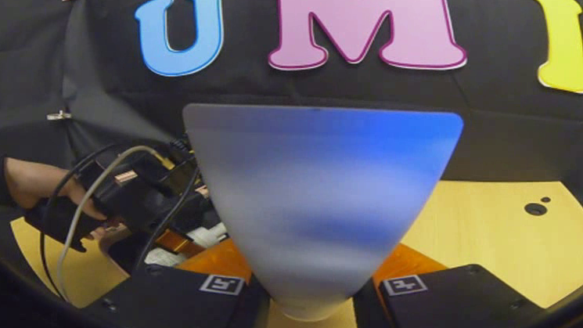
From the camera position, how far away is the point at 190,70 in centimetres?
54.0

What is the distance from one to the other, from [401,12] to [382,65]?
0.120 metres

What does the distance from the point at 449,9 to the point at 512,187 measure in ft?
1.534

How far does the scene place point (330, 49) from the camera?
1.333 feet

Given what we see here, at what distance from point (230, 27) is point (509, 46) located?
1.881ft

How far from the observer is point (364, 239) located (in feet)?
0.220

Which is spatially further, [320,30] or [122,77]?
[122,77]

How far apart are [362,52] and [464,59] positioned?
0.628 ft

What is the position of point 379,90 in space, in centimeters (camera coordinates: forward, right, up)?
(42.1, 16.3, 15.3)

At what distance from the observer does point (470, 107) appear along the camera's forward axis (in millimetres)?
368

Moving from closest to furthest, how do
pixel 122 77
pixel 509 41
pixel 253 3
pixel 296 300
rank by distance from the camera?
pixel 296 300 → pixel 509 41 → pixel 253 3 → pixel 122 77

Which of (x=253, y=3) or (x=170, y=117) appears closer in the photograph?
(x=253, y=3)

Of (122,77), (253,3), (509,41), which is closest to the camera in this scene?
(509,41)

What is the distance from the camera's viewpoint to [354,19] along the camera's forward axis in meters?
0.358

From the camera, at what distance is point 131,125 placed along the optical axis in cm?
74.9

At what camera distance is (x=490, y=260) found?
26.5 cm

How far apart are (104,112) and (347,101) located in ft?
2.652

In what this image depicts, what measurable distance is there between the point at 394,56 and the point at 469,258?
0.407 meters

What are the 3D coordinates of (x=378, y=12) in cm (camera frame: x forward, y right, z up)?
(33.5, 14.9, 29.5)

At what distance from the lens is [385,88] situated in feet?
1.356

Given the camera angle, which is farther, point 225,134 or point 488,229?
point 488,229

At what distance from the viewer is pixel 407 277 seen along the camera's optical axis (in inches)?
3.21

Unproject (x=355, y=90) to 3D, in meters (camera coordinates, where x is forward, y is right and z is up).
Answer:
(0.439, 0.121, 0.156)
